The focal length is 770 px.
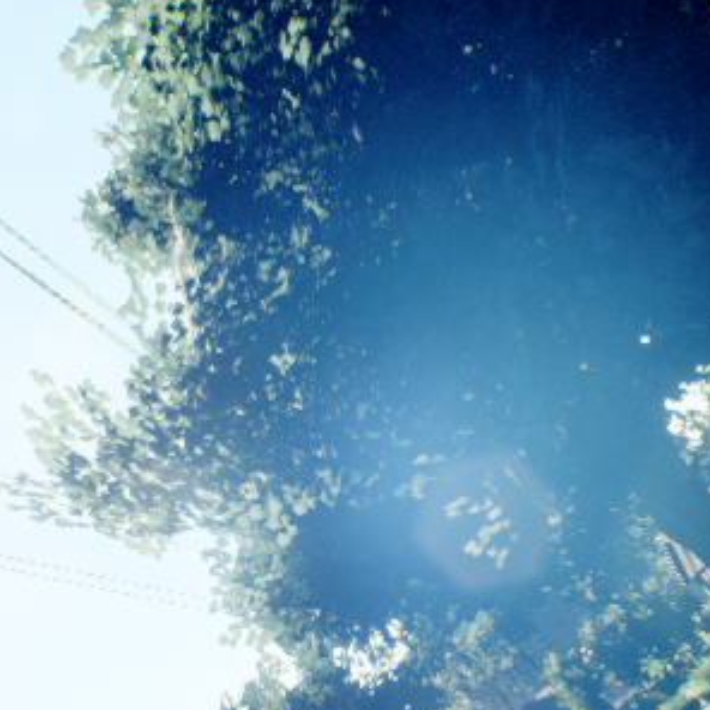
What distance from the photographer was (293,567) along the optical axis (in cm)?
1764

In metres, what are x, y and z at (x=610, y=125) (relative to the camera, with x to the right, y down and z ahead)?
(4.47, -3.82, 15.20)

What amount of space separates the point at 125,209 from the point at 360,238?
31.0 ft

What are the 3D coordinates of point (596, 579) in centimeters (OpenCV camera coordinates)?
(717, 683, 2257)

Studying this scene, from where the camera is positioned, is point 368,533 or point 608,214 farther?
point 368,533

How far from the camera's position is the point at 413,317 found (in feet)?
39.0

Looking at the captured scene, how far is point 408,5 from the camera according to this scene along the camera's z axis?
43.4ft

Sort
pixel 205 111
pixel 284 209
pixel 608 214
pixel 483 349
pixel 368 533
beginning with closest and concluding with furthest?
pixel 608 214
pixel 205 111
pixel 483 349
pixel 284 209
pixel 368 533

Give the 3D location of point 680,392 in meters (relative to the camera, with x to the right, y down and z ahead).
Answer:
(5.12, 0.73, 12.71)

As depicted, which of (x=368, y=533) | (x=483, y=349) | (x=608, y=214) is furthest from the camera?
(x=368, y=533)

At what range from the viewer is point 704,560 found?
708 inches

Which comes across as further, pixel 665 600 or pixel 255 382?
pixel 665 600

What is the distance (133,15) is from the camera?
1207cm

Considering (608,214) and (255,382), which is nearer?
(608,214)

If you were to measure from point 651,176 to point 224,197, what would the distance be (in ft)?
21.0

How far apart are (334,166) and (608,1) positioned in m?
11.8

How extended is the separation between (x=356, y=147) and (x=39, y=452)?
771cm

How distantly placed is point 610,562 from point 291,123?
16.3m

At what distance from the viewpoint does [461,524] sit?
16.1 m

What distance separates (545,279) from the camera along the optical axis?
11.8 meters

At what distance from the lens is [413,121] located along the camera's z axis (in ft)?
44.5

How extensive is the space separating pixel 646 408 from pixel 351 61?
7058 millimetres

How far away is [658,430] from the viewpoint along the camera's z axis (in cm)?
1394
